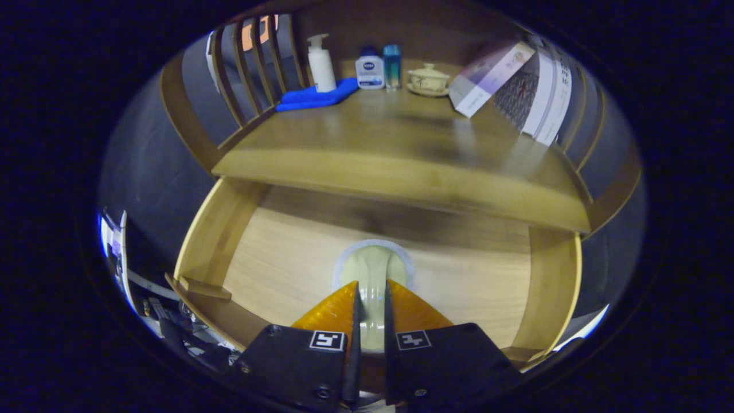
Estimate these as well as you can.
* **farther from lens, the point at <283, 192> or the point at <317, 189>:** the point at <283, 192>
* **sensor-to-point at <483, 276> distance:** 21 centimetres
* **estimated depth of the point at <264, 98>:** 25 centimetres
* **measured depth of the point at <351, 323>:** 8 centimetres
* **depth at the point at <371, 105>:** 26 centimetres
